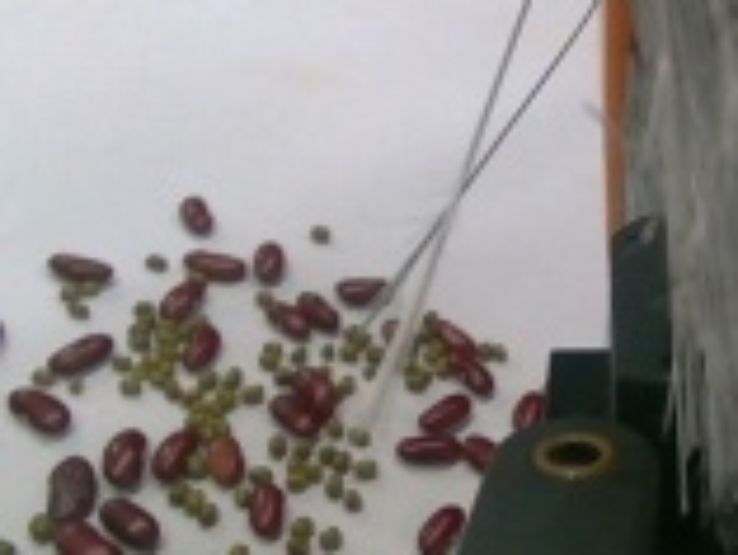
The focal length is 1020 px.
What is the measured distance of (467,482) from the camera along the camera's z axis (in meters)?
0.256

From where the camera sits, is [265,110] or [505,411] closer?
[505,411]

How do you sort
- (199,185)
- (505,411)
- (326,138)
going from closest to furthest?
(505,411)
(199,185)
(326,138)

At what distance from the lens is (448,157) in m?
0.366

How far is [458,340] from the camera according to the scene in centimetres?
28.9

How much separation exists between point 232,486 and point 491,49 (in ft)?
0.807

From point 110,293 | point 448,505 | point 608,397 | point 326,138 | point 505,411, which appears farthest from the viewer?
point 326,138

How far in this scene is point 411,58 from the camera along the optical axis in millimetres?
418

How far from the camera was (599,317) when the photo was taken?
30.8 cm

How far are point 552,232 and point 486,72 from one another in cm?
10.5

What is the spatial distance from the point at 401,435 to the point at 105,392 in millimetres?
72

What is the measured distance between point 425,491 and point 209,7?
0.253 m

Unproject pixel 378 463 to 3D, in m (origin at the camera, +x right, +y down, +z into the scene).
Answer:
(0.003, 0.046, 0.259)

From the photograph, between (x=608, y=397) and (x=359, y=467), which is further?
(x=359, y=467)

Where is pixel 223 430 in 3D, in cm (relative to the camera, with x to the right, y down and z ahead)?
(-3.3, 3.7, 26.1)

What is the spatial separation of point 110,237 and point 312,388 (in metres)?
0.084

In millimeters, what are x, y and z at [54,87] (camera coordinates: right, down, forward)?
(-102, -64, 376)

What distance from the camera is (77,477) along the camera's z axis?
9.78 inches

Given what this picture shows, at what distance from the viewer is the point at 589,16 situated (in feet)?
1.517

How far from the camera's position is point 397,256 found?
0.322 meters

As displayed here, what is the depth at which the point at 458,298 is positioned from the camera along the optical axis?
30.8 centimetres

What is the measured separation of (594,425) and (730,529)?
0.042ft
